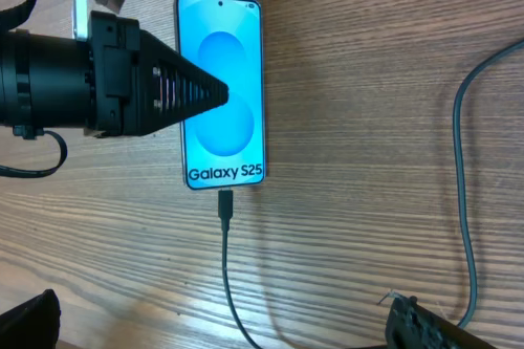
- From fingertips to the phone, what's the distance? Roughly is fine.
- 9 inches.
